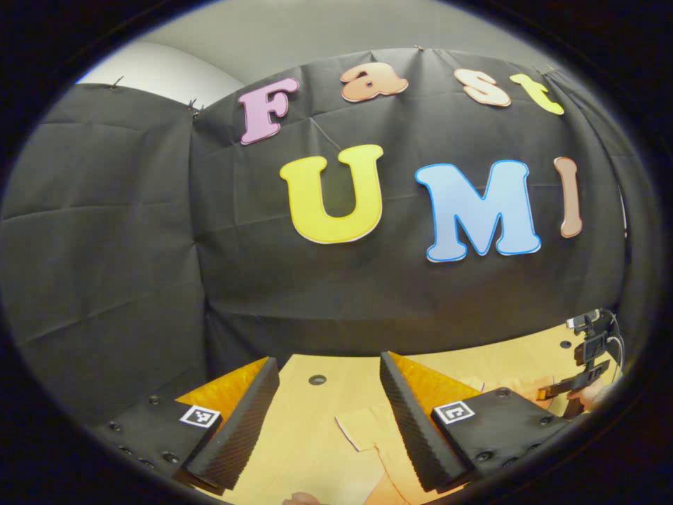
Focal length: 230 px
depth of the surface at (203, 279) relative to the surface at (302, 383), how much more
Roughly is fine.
about 33 centimetres
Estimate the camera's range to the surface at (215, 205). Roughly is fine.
about 94 centimetres
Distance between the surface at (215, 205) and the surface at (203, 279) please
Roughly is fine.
about 40 centimetres
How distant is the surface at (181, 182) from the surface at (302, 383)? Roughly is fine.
about 122 centimetres
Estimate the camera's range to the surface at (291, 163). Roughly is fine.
about 83 centimetres
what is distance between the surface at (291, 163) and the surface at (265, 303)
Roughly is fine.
about 65 centimetres
